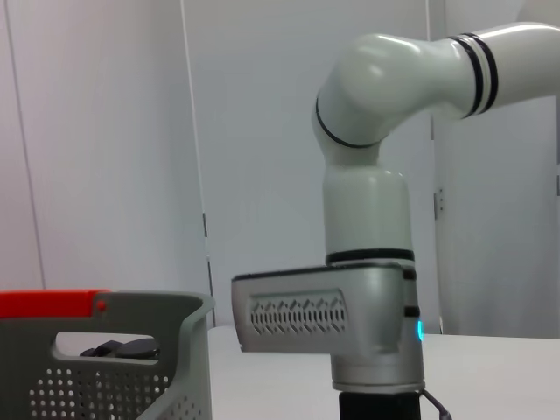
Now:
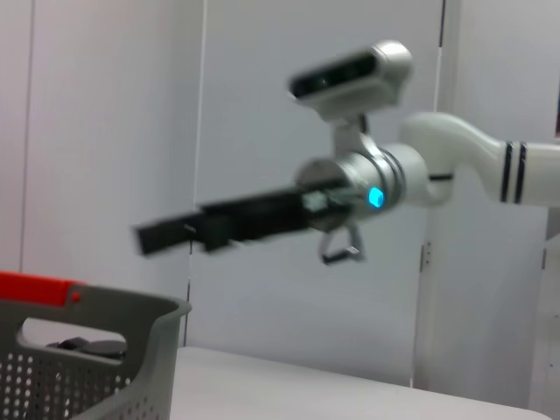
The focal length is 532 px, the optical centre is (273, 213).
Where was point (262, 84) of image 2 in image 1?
[248, 55]
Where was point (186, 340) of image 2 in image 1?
[216, 323]
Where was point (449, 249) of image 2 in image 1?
[460, 193]
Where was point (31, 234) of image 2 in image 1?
[46, 248]
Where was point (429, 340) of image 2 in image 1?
[452, 285]
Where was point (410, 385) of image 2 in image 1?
[440, 331]
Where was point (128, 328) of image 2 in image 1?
[157, 330]
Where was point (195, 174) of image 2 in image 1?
[196, 157]
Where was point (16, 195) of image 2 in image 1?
[24, 213]
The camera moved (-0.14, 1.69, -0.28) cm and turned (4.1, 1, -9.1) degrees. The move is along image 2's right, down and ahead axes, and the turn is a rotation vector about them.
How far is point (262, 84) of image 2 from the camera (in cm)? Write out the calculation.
Same point in image 1: (248, 55)
Lens distortion: small
Corrected for the turn = (248, 55) rotated by (-4.1, -1, 9.1) degrees = (261, 93)
Parallax in y = 93 − 84 = 9 px, too small to triangulate
Depth ≈ 91.2 cm
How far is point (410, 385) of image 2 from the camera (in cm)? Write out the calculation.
Same point in image 1: (440, 331)
Lens distortion: small
Corrected for the turn = (440, 331) rotated by (-4.1, -1, 9.1) degrees = (409, 396)
Parallax in y = 396 − 385 = 11 px
Pixels from centre = 396 − 213 = 183 px
Depth = (focal length × move down − pixels from centre × move ahead) ÷ parallax = (532 × 1.69 − 183 × (-0.28)) ÷ 11 = (899.08 − (-51.24)) ÷ 11 = 950.32 ÷ 11 = 86.4 cm
